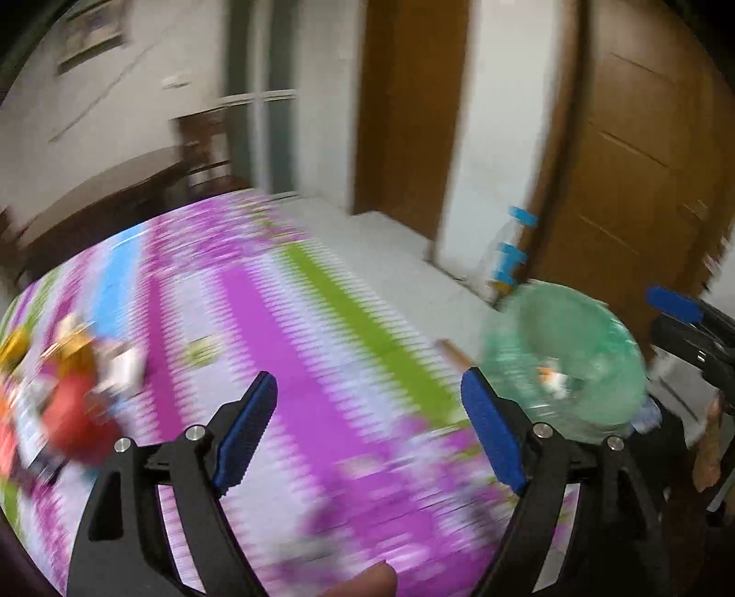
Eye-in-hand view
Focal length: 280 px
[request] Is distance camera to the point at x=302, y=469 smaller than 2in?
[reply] no
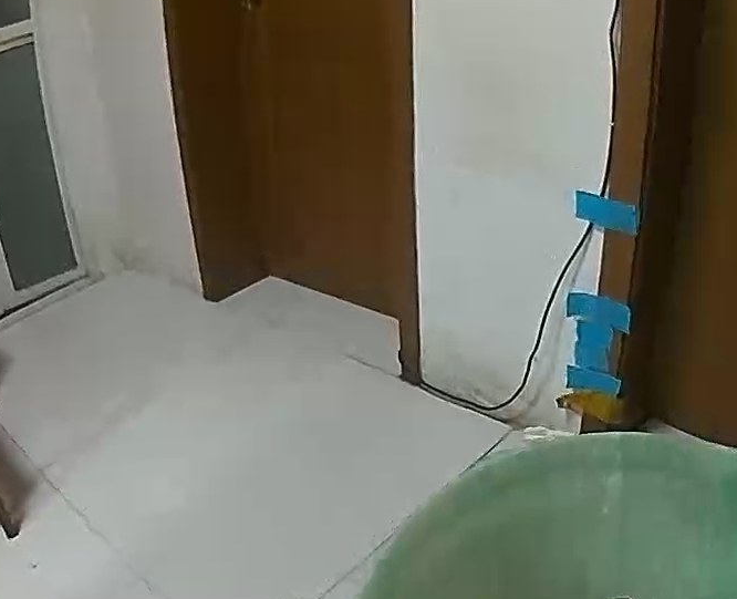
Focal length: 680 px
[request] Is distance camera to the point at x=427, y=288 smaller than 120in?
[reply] yes
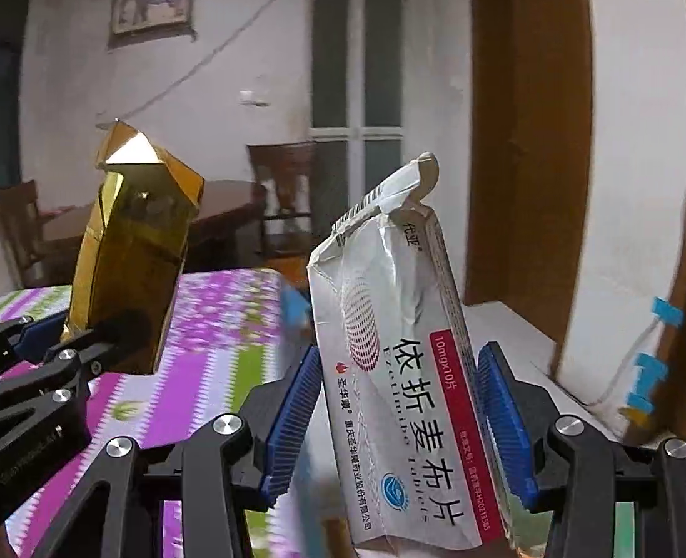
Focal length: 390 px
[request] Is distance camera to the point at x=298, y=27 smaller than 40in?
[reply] no
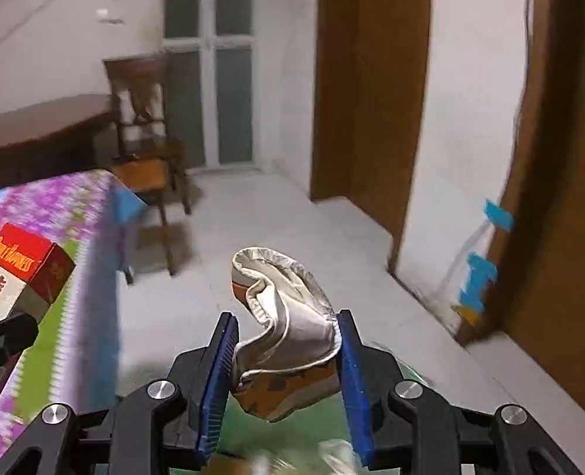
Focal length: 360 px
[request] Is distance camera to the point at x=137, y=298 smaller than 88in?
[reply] yes
